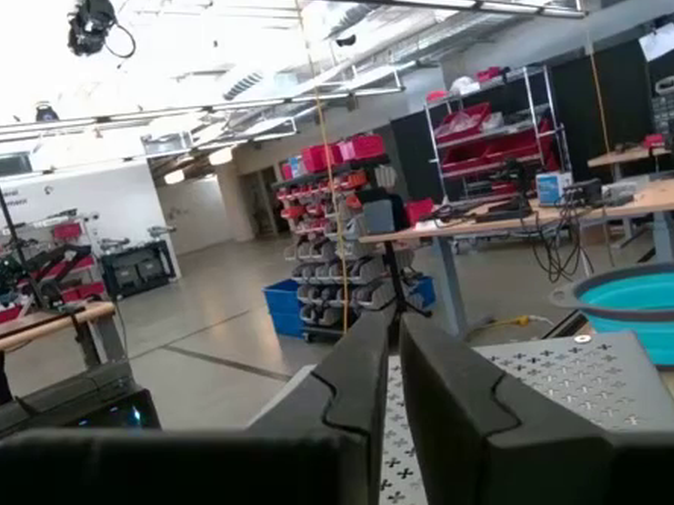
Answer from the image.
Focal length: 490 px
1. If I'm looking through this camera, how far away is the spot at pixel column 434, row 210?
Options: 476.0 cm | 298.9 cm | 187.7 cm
298.9 cm
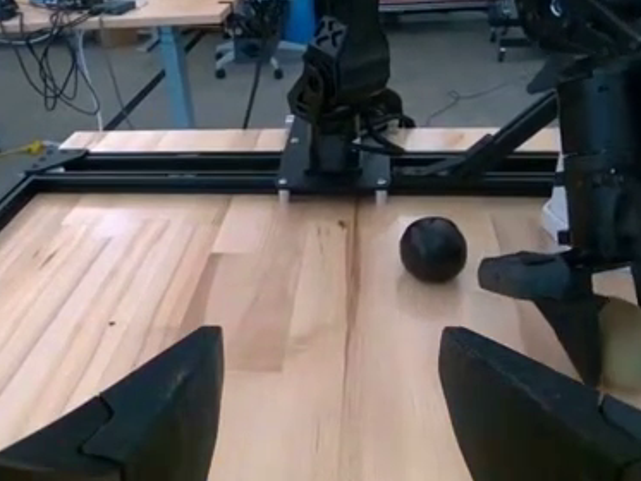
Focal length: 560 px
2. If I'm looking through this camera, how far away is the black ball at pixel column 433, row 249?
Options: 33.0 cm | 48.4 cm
48.4 cm
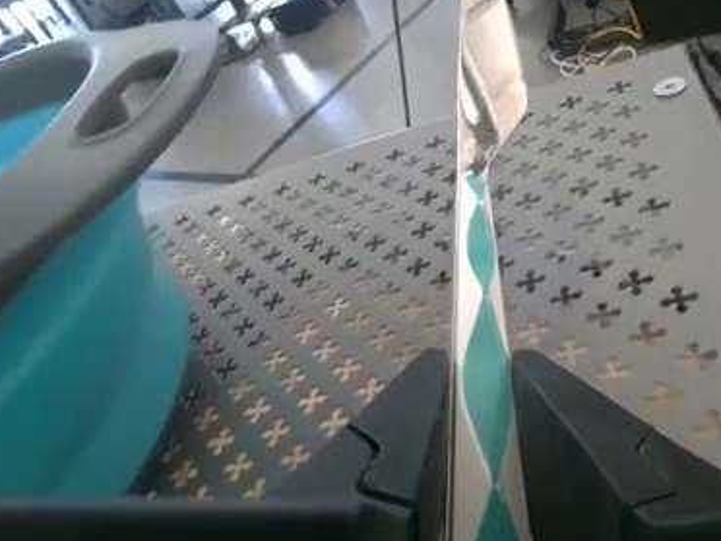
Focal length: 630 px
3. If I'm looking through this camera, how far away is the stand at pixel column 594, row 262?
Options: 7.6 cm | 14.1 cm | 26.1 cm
14.1 cm
